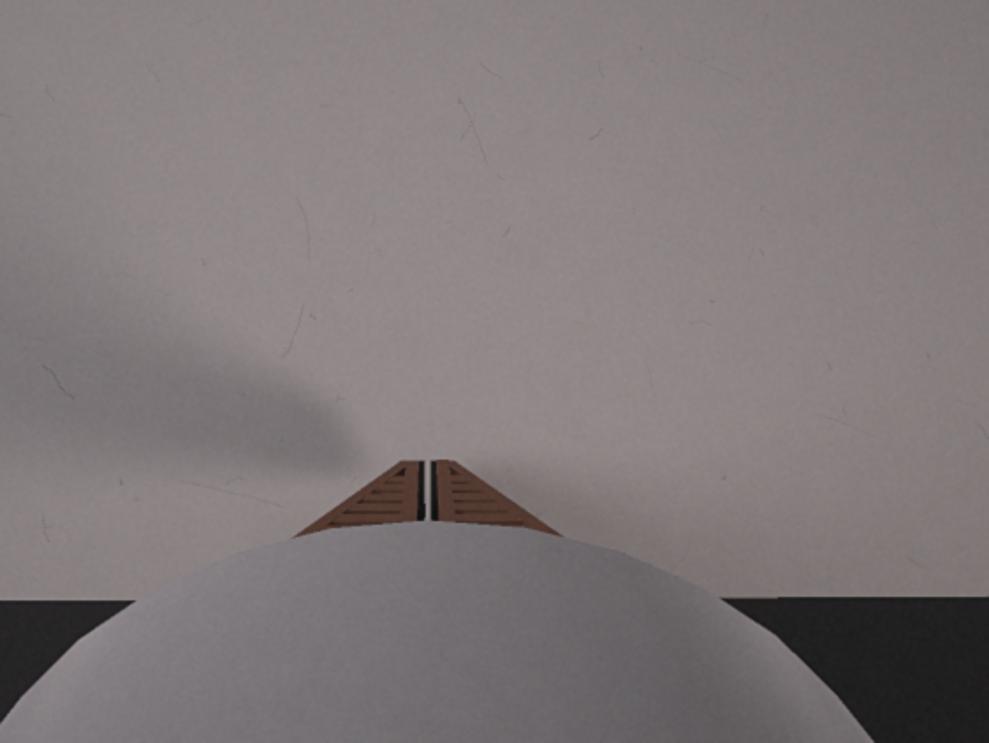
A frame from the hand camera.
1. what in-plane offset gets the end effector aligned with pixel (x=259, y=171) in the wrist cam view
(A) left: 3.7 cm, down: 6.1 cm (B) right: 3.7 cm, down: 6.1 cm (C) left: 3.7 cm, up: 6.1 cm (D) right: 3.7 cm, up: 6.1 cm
C
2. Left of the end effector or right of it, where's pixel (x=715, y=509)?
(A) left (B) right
B
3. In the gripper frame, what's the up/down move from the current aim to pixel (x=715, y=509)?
Down: 1.7 cm.
